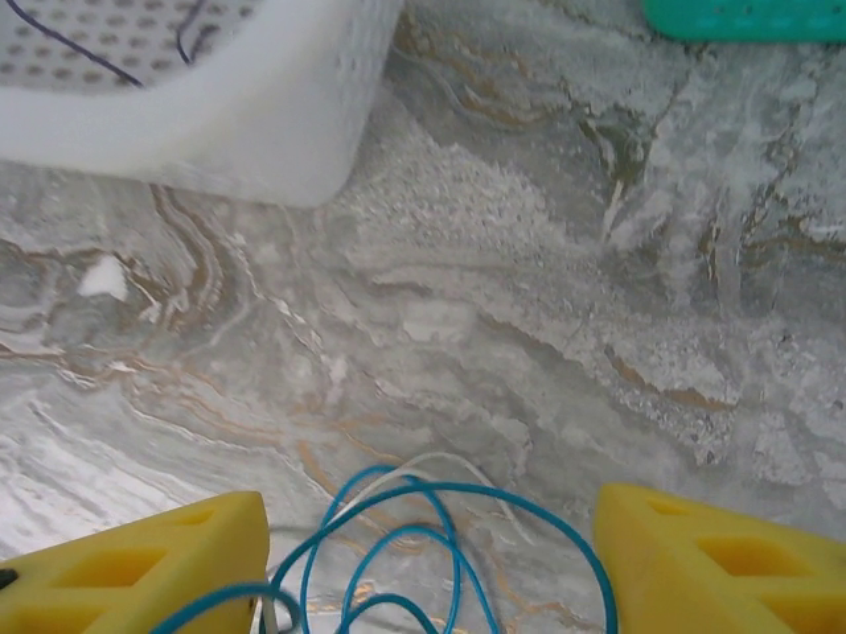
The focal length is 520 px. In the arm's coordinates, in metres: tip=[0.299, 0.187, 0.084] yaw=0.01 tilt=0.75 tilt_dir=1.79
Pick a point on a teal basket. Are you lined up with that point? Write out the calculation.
Teal basket: pixel (697, 20)
Where the gripper would land if lowered vertically: (473, 495)
Error right in the image ≈ 0.080 m
Error up in the image ≈ 0.145 m
Image right, in the arm's axes = (cos(yaw), sin(yaw)) = (cos(0.01), sin(0.01)) = (1.000, 0.010)
Image up, in the arm's axes = (-sin(yaw), cos(yaw)) = (-0.010, 1.000)
Move = error right × image right + error up × image up = 0.080 × (1.000, 0.010) + 0.145 × (-0.010, 1.000) = (0.079, 0.146) m
Goal = tip + move = (0.299, 0.187) + (0.079, 0.146) = (0.378, 0.333) m
Length of the move = √(0.079² + 0.146²) = 0.166 m
Lined up (within 0.02 m)? 0.166 ≥ 0.02, so no
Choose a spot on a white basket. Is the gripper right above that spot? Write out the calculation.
White basket: pixel (254, 98)
Where the gripper would land if lowered vertically: (473, 495)
Error right in the image ≈ -0.018 m
Error up in the image ≈ 0.062 m
Image right, in the arm's axes = (cos(yaw), sin(yaw)) = (cos(0.01), sin(0.01)) = (1.000, 0.010)
Image up, in the arm's axes = (-sin(yaw), cos(yaw)) = (-0.010, 1.000)
Move = error right × image right + error up × image up = -0.018 × (1.000, 0.010) + 0.062 × (-0.010, 1.000) = (-0.019, 0.062) m
Goal = tip + move = (0.299, 0.187) + (-0.019, 0.062) = (0.280, 0.249) m
Length of the move = √((-0.019)² + 0.062²) = 0.065 m
Lined up (within 0.02 m)? 0.065 ≥ 0.02, so no
